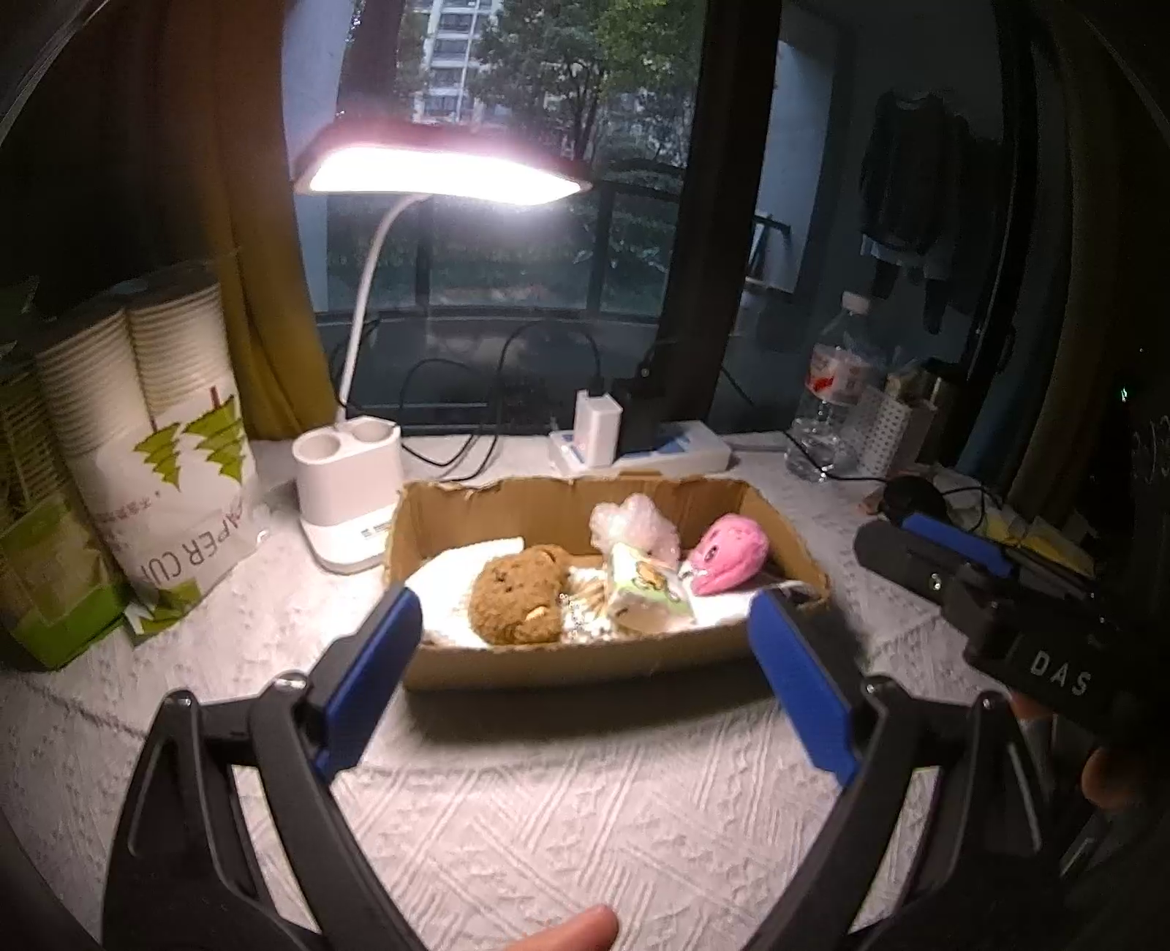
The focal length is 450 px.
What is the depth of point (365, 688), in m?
0.078
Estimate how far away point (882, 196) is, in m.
1.154
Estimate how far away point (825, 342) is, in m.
0.425
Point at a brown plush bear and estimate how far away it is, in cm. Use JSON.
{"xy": [513, 606], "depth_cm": 21.9}
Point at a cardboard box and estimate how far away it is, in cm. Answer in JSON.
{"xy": [436, 516], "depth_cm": 29.7}
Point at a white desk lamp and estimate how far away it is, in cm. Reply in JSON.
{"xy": [351, 460], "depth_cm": 30.2}
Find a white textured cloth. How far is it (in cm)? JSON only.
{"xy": [672, 800], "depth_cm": 19.0}
